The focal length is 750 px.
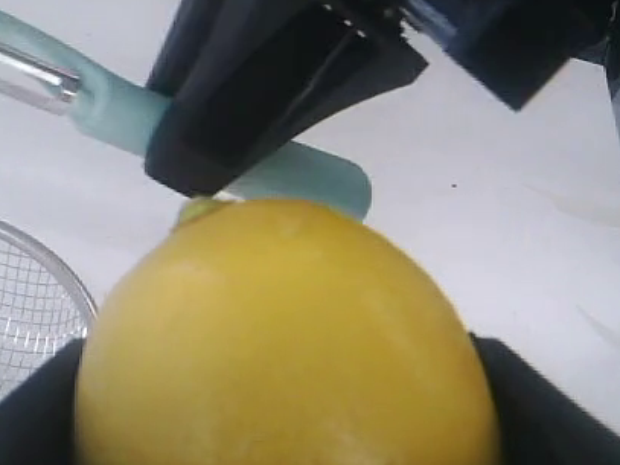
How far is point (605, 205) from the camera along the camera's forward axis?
0.504m

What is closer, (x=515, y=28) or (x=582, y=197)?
(x=515, y=28)

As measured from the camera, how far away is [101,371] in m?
0.091

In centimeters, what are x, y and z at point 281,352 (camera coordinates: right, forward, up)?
(-0.3, 8.5, -1.3)

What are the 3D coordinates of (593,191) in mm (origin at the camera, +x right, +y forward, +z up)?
(188, 511, 28)

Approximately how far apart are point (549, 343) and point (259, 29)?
0.305 m

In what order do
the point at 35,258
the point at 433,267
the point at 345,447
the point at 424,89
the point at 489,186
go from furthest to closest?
the point at 424,89
the point at 489,186
the point at 433,267
the point at 35,258
the point at 345,447

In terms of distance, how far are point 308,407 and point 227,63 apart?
0.346 feet

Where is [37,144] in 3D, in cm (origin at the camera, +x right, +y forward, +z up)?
(-16.0, 43.1, 5.2)

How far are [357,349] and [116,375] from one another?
28 millimetres

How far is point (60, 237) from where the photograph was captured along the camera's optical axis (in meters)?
0.392

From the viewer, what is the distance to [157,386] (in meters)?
0.085

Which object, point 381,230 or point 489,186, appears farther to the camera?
point 489,186

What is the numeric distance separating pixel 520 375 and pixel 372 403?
2.8cm

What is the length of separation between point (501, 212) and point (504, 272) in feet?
0.163

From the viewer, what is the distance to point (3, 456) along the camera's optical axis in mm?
81

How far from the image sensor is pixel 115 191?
42.0 cm

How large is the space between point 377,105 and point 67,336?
0.986ft

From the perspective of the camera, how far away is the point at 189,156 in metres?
0.180

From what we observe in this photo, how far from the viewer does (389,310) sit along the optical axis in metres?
0.091

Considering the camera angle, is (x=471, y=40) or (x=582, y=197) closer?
(x=471, y=40)

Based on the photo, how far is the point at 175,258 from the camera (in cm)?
9.6

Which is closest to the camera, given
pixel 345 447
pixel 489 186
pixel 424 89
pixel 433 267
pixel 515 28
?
pixel 345 447
